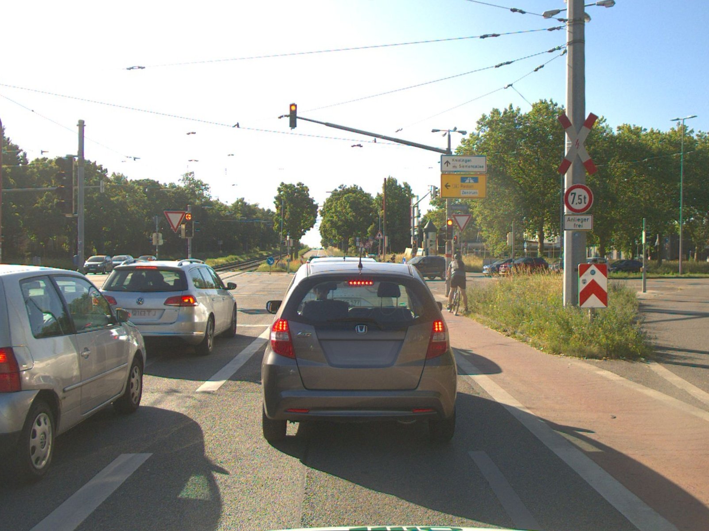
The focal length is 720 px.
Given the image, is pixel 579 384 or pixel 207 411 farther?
pixel 579 384

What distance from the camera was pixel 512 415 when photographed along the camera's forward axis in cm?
723

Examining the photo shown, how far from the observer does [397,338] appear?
577 cm

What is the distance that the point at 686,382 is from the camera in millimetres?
9474

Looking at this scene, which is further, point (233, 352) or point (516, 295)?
point (516, 295)

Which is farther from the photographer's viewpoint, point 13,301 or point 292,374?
point 292,374

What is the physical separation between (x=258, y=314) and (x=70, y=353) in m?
14.9

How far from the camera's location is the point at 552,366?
35.7 ft

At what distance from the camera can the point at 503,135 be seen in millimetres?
74032

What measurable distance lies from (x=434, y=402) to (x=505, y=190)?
7615cm

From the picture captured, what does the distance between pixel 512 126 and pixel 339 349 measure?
248ft

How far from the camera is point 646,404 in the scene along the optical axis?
7.89 metres

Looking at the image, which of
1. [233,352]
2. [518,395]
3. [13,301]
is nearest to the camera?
[13,301]

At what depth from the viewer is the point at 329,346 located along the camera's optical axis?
18.7 ft

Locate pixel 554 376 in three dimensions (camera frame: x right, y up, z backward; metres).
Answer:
(2.75, -1.46, -9.80)

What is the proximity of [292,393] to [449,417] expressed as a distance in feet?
4.27

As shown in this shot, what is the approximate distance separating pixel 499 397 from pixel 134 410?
404 centimetres

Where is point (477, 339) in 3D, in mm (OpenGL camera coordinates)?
(2483, -1421, -14330)

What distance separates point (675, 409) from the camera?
25.1 feet

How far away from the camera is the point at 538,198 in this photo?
7404cm

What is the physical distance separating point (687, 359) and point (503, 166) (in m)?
66.0

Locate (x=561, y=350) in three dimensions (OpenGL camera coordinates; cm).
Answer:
(363, -143, -1252)

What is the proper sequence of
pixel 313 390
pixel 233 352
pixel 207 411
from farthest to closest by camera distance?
pixel 233 352
pixel 207 411
pixel 313 390
